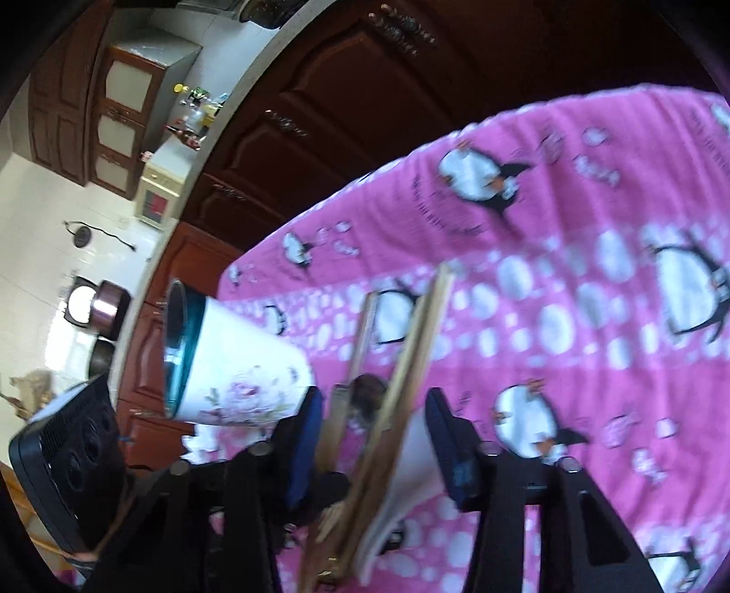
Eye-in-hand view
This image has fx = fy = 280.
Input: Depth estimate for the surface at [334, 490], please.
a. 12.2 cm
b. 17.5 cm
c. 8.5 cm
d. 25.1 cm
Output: a
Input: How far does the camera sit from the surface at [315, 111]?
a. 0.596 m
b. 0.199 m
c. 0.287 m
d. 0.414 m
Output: a
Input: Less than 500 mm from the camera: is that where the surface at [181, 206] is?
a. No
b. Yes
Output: a
